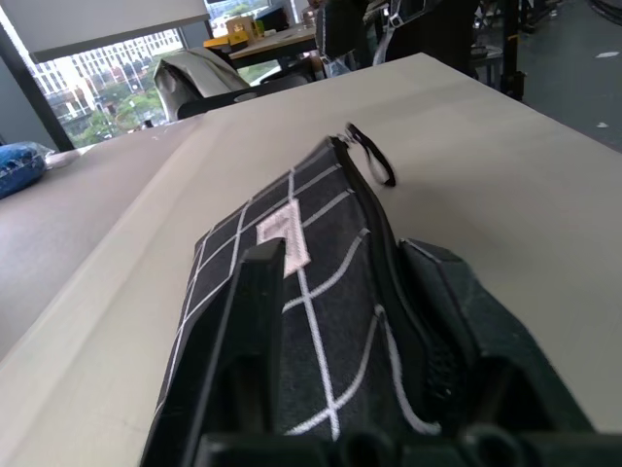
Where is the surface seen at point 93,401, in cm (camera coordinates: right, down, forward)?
(-10.7, 8.2, 18.7)

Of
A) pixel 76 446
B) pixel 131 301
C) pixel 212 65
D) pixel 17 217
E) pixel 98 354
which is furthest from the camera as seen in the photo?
pixel 212 65

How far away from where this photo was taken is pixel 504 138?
313 millimetres

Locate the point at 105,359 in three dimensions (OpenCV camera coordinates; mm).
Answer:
(-114, 69, 212)

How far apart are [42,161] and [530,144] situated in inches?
25.20

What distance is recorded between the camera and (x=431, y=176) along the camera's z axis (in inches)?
11.21

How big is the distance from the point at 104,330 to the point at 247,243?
10.6 centimetres

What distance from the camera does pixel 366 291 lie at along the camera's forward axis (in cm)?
12.9

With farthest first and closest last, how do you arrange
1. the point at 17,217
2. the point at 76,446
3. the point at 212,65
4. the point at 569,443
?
the point at 212,65 > the point at 17,217 > the point at 76,446 > the point at 569,443

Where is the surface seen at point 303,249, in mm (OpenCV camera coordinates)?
(-3, 6, 176)

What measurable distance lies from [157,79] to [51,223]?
71.9 cm

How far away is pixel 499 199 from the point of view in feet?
0.79

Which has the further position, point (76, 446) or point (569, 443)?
point (76, 446)

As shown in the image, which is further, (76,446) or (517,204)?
(517,204)

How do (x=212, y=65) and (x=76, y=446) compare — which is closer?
(x=76, y=446)

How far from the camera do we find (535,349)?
65 mm

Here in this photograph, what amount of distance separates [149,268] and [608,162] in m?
0.33

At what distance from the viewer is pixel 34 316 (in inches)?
10.47

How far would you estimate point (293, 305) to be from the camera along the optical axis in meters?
0.15

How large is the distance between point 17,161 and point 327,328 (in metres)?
0.61

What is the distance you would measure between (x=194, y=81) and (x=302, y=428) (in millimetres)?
1020

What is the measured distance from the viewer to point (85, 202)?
17.54 inches

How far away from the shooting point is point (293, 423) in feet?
0.40
